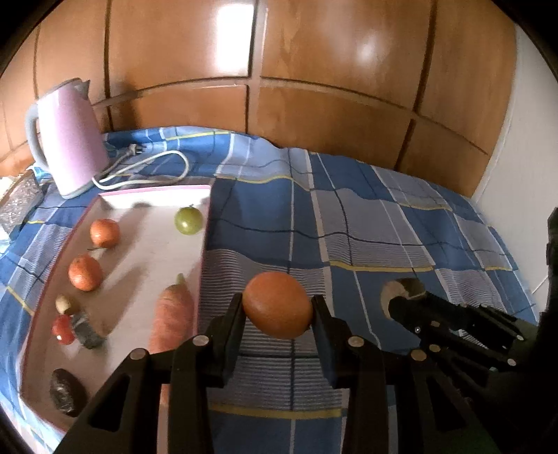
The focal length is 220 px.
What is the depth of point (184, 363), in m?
0.062
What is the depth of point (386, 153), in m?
0.460
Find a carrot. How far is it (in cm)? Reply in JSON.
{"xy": [172, 314], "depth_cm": 14.2}
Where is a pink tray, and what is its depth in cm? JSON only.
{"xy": [143, 241], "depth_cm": 22.2}
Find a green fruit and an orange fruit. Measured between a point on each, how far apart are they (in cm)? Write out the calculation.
Green fruit: pixel (188, 220), depth ~ 22.3 cm
Orange fruit: pixel (277, 305), depth ~ 9.8 cm
Difference across the image ~ 11.2 cm
Depth difference = 22.3 - 9.8 = 12.5 cm
Distance = sqrt(difference across the image**2 + depth difference**2) = sqrt(11.2**2 + 12.5**2) = 16.8 cm
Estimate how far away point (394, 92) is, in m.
0.347
